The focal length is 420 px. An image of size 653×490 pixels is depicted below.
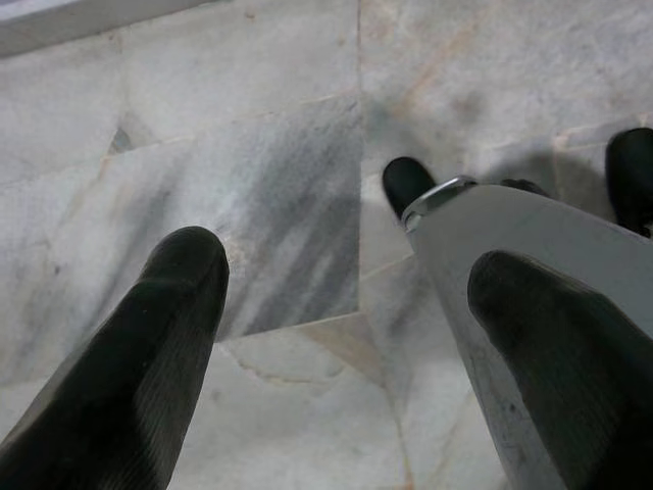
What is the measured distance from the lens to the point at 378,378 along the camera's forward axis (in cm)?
64.2

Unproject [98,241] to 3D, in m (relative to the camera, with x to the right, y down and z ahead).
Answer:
(-0.371, -0.009, 0.656)

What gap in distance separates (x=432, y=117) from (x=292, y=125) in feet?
0.67

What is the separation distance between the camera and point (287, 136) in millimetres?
613

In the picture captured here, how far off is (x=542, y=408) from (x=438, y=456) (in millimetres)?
662

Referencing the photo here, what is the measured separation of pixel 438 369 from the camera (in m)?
0.63

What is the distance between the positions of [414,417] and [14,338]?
26.51 inches

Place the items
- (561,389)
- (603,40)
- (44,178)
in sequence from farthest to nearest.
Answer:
(44,178)
(603,40)
(561,389)

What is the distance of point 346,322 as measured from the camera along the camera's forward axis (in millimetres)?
634

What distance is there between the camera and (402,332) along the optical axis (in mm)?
630

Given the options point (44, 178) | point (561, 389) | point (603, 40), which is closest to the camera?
point (561, 389)

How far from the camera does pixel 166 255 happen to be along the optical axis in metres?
0.09

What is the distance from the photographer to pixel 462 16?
572 millimetres

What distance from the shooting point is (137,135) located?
2.063 feet

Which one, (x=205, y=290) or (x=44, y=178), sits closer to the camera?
(x=205, y=290)

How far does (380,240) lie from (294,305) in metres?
0.17

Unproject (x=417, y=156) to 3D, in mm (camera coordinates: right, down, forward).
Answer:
(128, -132, 602)

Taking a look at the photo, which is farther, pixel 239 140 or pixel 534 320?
pixel 239 140

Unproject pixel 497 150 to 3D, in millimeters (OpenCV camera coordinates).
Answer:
(240, -139, 591)

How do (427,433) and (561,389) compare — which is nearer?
(561,389)

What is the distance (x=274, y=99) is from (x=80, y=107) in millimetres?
304

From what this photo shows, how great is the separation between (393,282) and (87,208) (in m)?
0.50

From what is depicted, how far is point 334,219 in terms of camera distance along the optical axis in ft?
2.04
